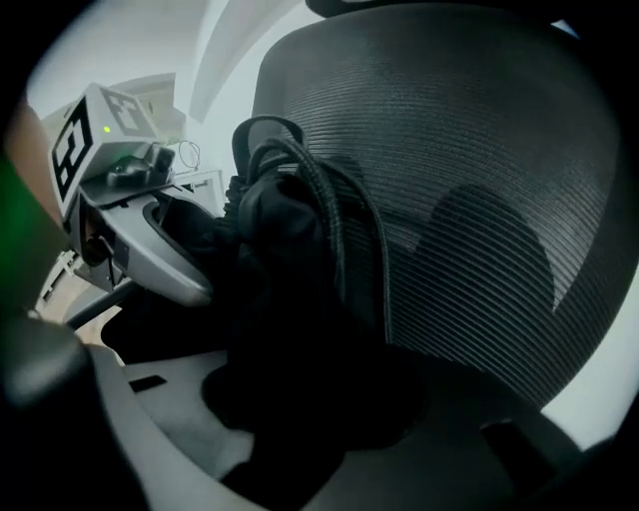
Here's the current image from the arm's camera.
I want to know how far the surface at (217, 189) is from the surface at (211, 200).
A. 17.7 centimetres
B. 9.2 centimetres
B. 9.2 centimetres
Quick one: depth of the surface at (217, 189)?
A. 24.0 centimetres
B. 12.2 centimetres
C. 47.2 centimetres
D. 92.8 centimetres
D. 92.8 centimetres
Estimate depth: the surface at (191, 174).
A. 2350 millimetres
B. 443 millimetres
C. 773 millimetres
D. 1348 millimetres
C. 773 millimetres
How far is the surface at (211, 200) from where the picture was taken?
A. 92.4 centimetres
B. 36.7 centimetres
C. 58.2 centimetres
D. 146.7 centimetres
A. 92.4 centimetres
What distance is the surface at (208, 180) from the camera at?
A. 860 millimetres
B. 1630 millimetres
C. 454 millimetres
A. 860 millimetres
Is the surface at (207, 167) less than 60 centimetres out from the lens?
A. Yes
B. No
B. No
